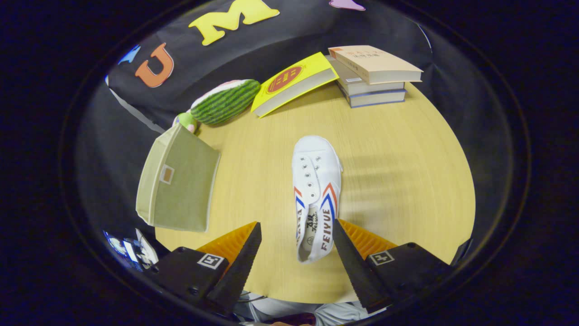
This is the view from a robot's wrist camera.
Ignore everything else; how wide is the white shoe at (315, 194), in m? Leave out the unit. 0.068
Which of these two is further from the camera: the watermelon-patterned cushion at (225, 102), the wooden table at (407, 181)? watermelon-patterned cushion
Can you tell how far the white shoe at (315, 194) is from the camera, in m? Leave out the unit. 0.210
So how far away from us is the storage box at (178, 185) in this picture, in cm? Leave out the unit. 25.7
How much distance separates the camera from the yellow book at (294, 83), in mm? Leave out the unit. 314
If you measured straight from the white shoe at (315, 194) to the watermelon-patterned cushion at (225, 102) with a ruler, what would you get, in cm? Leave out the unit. 42.5
